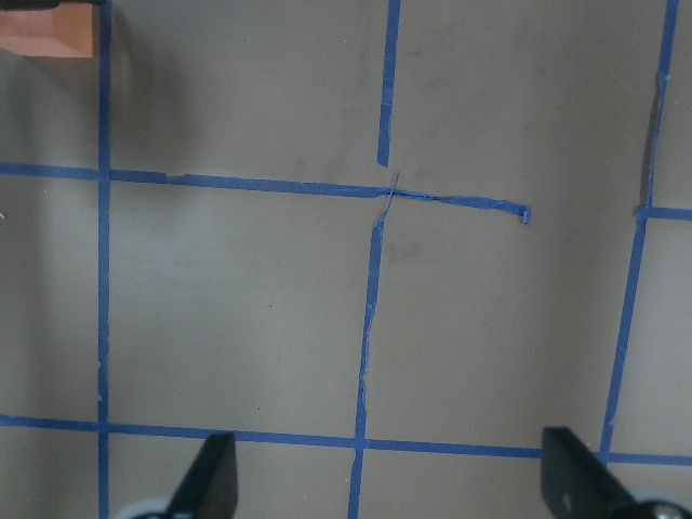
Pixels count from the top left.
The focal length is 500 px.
### How far should the fingers shift up or down, in the wrist frame, to be in line with the orange block?
[A] up: 0.21 m
[B] down: 0.21 m
A

### Compute the depth of the orange block in camera coordinates.
[A] 0.72 m
[B] 0.37 m
B

### My fingers vs the orange block: how far apart, left to right?
[A] left: 0.23 m
[B] right: 0.23 m
A

